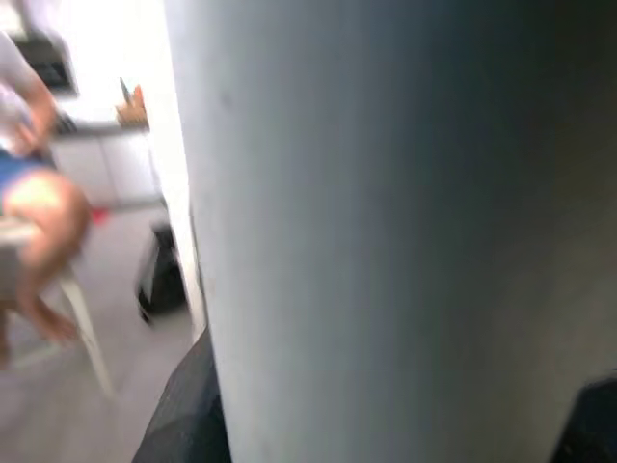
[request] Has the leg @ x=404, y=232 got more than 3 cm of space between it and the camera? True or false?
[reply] True
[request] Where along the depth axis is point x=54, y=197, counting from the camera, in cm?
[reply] 88.5 cm
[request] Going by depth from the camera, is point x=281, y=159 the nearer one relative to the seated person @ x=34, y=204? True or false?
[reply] True
